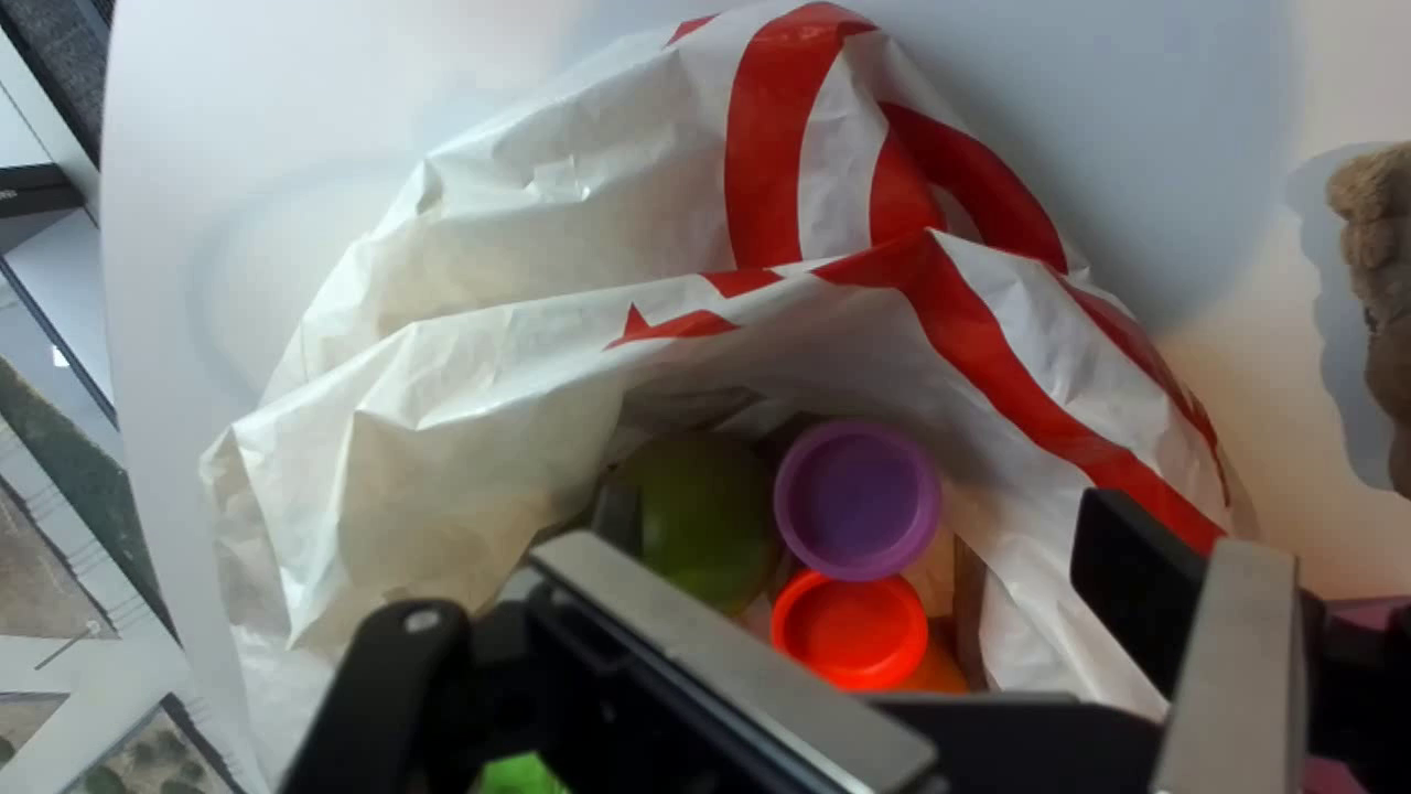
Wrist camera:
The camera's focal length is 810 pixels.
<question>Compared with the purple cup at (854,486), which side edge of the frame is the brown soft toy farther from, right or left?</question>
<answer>Left.</answer>
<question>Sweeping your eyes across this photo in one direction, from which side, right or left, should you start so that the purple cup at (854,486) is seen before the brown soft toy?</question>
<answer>Left.</answer>
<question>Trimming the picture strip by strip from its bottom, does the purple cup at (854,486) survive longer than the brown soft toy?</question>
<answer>No.</answer>
